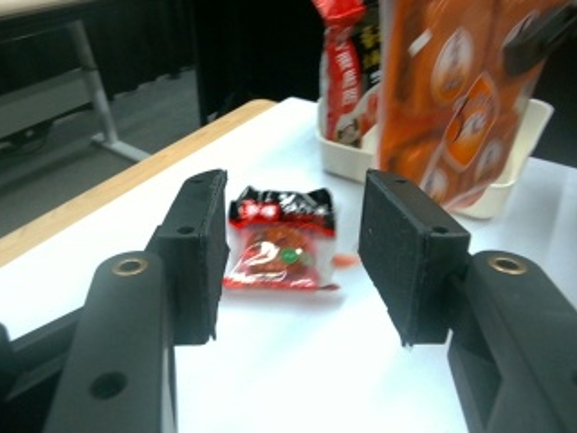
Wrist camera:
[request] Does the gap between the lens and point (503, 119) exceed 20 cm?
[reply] yep
